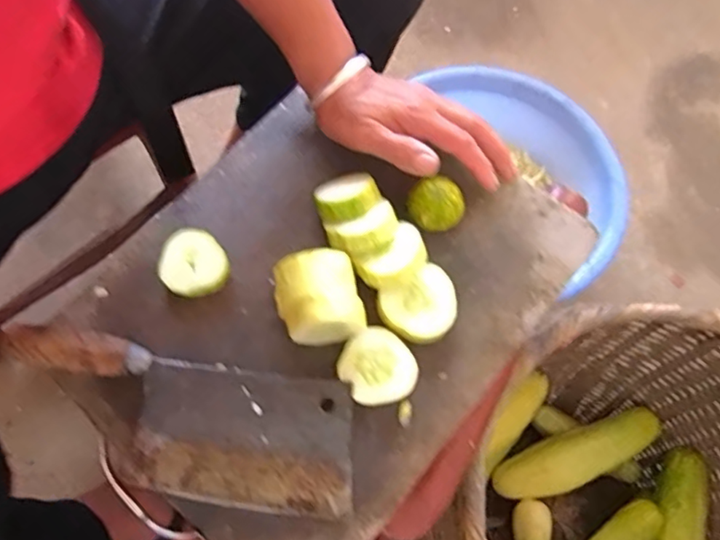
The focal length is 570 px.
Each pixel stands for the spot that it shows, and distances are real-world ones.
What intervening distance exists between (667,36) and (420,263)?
888 mm

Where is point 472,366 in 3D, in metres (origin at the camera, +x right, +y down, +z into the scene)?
(0.079, 0.069, 0.417)

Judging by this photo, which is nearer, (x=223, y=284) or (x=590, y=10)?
(x=223, y=284)

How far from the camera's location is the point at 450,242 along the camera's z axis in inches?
17.61

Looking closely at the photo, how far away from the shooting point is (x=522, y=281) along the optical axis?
0.440 metres

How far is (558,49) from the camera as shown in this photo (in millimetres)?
1007

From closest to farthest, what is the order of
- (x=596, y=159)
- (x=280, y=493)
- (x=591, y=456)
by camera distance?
(x=280, y=493) < (x=591, y=456) < (x=596, y=159)

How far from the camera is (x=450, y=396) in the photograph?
0.411 m

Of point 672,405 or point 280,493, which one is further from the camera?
point 672,405

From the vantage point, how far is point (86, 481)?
72.1cm

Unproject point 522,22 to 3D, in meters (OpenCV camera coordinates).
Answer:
(0.283, -0.436, 1.026)

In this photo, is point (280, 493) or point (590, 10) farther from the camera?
point (590, 10)

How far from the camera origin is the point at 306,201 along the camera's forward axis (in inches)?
18.03

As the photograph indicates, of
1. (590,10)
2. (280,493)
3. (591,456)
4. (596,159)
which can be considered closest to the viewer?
(280,493)

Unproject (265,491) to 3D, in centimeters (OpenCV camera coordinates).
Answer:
(-6.5, 15.0, 38.3)

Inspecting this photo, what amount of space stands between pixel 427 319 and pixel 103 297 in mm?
245

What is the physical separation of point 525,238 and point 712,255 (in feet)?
1.939

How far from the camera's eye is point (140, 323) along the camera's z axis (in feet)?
1.368

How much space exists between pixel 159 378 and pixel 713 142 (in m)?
0.945

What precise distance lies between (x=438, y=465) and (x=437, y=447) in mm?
21

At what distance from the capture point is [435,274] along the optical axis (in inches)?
16.43

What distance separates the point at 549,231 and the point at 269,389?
0.245 meters

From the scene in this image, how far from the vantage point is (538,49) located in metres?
1.011
